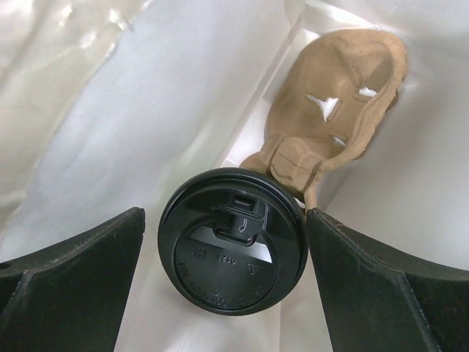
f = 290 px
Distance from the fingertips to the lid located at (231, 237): 0.6 inches.
